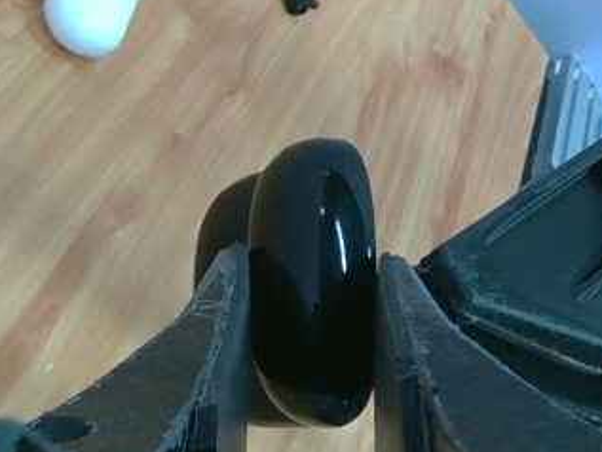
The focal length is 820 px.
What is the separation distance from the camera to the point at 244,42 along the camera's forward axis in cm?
47.3

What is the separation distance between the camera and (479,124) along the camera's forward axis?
64.7cm

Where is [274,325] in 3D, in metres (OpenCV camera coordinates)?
(-0.004, 0.017, 0.140)

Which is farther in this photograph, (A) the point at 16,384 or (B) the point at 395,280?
(A) the point at 16,384

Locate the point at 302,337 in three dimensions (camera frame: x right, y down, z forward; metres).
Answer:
(0.000, 0.018, 0.137)

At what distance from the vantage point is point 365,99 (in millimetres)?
545

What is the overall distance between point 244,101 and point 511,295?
12.58 inches

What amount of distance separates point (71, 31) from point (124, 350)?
0.14m

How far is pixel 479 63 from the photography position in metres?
0.68

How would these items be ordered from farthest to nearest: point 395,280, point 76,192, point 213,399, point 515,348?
point 76,192
point 515,348
point 395,280
point 213,399

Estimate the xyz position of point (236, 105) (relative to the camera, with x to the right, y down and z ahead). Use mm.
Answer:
(-35, -67, 454)

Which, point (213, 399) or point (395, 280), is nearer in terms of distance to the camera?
point (213, 399)

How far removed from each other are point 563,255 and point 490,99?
522 millimetres

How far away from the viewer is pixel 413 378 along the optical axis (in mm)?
93

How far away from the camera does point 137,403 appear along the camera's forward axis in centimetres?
8.4

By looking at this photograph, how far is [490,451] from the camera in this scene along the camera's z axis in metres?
0.07

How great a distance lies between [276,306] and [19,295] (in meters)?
0.23

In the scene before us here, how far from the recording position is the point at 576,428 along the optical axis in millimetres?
79

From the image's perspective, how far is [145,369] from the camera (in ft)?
0.31

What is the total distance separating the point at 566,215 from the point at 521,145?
1.732 feet

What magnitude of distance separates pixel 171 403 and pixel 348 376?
0.06 meters

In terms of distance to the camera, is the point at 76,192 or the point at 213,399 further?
the point at 76,192

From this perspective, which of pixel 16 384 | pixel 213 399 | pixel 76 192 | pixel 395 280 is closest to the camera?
pixel 213 399
